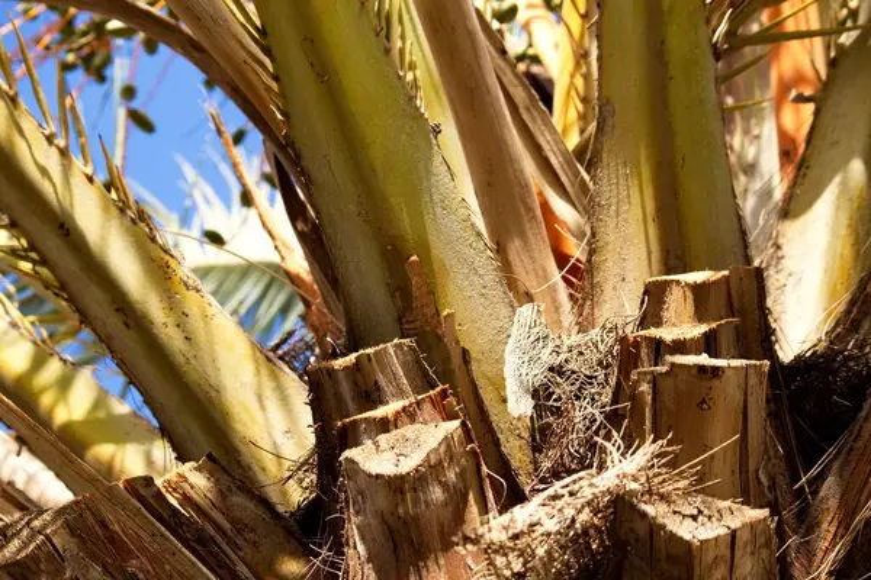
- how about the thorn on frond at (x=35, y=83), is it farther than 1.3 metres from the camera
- yes
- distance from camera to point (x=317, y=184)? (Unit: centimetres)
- 143.2 centimetres from the camera.
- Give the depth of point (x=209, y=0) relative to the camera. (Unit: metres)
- About 1.511 metres.
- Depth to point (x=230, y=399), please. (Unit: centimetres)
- I'd estimate 153.5 centimetres.
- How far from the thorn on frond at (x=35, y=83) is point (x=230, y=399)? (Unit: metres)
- Roughly 0.355 metres in a straight line.
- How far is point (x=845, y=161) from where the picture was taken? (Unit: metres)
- Approximately 1.724 metres.
